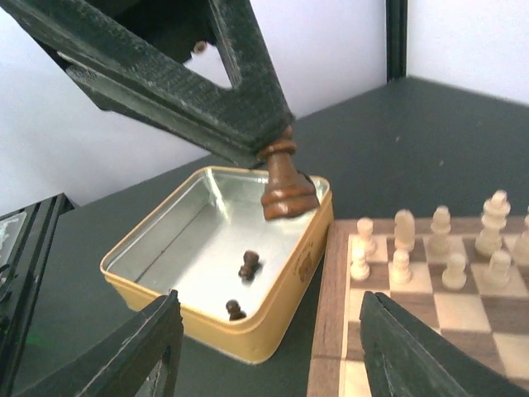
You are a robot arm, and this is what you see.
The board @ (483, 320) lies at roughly 217 millimetres from the camera.
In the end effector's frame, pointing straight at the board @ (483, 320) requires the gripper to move down.
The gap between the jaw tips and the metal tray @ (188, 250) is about 302 millimetres.
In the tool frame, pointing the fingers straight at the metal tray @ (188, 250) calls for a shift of 94 millimetres left and 149 millimetres down.
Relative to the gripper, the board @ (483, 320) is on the right.
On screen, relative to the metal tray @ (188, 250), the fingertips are lower.
